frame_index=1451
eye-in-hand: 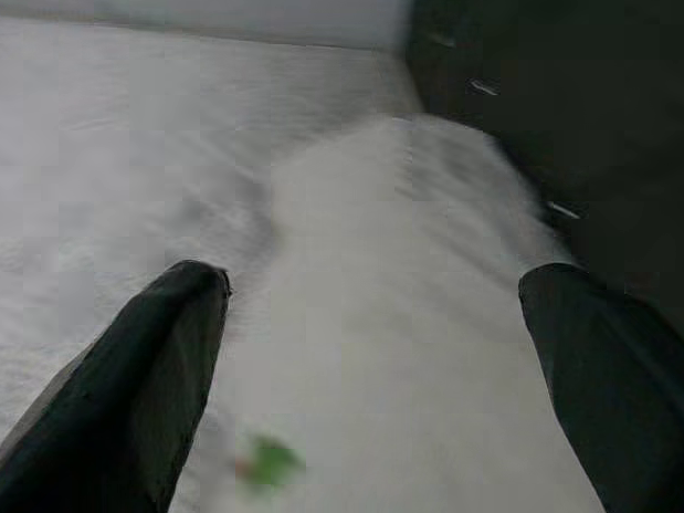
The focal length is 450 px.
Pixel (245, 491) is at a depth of 0.24 meters.
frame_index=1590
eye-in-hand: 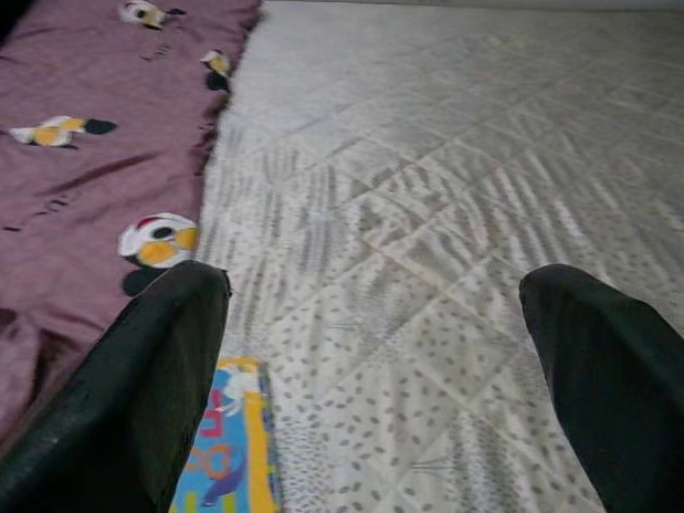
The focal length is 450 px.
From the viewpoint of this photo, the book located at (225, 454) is 0.36 meters away.
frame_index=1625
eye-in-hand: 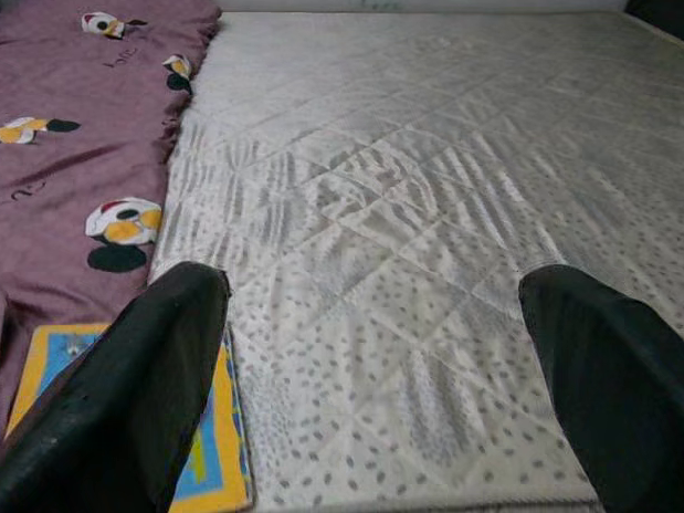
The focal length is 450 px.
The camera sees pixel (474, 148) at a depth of 0.73 meters.
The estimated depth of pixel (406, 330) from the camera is 0.45 meters.
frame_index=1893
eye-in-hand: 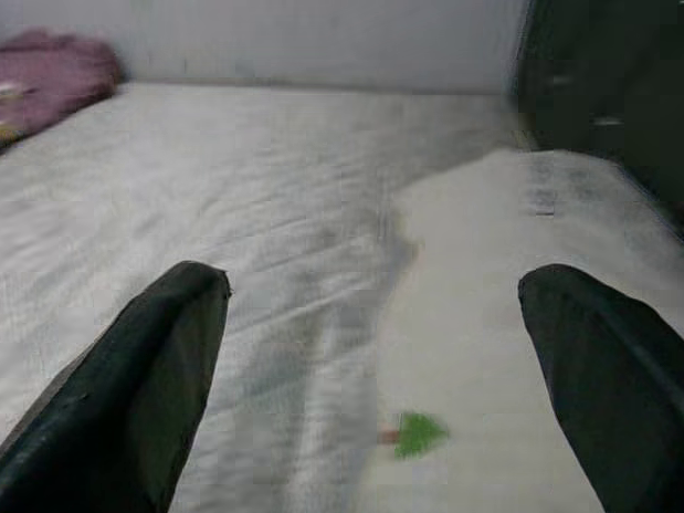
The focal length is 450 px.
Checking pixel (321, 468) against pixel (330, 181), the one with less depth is pixel (321, 468).
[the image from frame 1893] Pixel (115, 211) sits 0.82 meters from the camera.
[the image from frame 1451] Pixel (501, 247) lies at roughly 0.37 meters from the camera.
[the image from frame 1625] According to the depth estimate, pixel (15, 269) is 0.47 meters from the camera.
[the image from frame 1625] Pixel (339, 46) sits 1.08 meters from the camera.
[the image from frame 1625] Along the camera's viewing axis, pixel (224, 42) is 1.08 meters out.
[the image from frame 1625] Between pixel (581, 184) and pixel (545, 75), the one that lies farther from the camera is pixel (545, 75).
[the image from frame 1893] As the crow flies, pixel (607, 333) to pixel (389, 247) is 0.64 meters.
